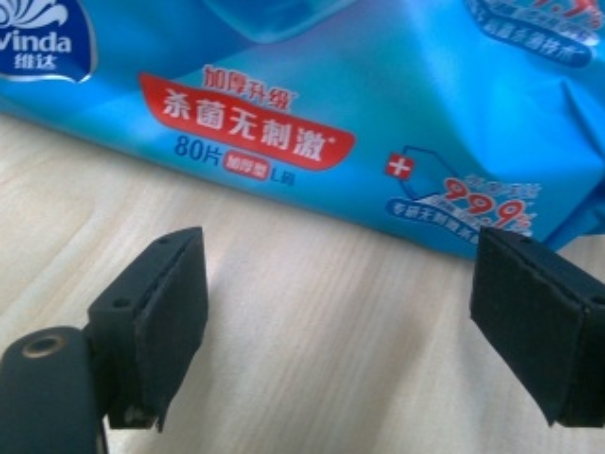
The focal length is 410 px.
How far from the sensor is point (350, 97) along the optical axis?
3.70 inches

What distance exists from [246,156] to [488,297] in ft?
0.216

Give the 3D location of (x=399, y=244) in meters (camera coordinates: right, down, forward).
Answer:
(0.029, 0.005, 0.120)

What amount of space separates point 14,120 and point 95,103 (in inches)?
1.77

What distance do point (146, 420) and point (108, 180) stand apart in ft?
0.250

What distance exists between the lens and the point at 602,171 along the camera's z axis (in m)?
0.097

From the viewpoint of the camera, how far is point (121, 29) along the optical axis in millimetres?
93

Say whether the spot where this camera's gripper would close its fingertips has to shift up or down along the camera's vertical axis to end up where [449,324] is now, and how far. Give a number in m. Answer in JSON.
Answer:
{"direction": "down", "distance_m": 0.022}

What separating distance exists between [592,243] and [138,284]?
0.149 metres

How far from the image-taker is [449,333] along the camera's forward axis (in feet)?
0.412

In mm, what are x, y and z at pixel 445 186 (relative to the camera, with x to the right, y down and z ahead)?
(35, -10, 101)

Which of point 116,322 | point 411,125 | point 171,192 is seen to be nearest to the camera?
point 116,322

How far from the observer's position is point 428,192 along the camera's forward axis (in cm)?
10.3

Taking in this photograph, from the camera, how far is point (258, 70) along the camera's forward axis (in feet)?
0.305

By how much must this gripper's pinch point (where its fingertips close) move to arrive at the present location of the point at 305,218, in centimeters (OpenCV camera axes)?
(-0.8, -1.0, 0.7)

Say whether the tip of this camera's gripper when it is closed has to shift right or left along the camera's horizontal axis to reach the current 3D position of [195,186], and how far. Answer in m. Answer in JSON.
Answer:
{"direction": "left", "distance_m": 0.041}

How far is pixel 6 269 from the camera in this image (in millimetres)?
118

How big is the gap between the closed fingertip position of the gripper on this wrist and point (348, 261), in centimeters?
0.6

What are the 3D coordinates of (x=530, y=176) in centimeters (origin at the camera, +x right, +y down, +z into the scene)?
(5.3, -1.2, 9.5)

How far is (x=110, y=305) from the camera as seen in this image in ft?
0.202

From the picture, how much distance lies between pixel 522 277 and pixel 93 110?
106mm

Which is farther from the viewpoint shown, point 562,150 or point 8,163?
point 8,163

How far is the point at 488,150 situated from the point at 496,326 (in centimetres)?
4.0

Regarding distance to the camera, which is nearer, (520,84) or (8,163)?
(520,84)

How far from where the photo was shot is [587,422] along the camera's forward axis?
64mm

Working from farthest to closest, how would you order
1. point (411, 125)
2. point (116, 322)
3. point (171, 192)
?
point (171, 192) > point (411, 125) > point (116, 322)

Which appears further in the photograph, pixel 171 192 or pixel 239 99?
pixel 171 192
